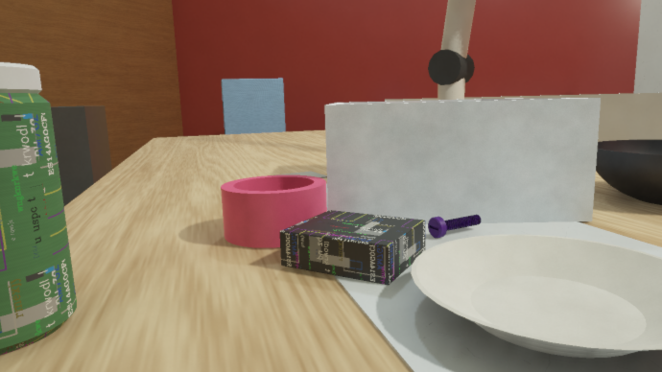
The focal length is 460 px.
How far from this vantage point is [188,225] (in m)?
0.491

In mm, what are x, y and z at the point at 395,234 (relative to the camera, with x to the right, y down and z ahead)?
(46, 35, 332)

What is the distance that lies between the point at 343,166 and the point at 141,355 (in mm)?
261

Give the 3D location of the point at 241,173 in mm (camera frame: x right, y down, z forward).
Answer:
(-164, -24, 848)

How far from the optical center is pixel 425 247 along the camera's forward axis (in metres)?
0.388

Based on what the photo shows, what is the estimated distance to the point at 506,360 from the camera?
220mm

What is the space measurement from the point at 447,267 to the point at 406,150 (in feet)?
0.555

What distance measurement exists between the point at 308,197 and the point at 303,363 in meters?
0.197

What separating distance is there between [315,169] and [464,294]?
23.84 inches

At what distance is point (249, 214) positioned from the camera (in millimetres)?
399

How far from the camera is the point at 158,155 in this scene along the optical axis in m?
1.177

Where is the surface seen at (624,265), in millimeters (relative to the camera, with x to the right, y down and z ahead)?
(187, 51, 292)

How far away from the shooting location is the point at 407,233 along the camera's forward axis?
1.102 feet

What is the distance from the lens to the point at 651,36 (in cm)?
200.4

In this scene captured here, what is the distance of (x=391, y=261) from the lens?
313 millimetres

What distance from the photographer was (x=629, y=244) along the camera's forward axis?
1.247 feet
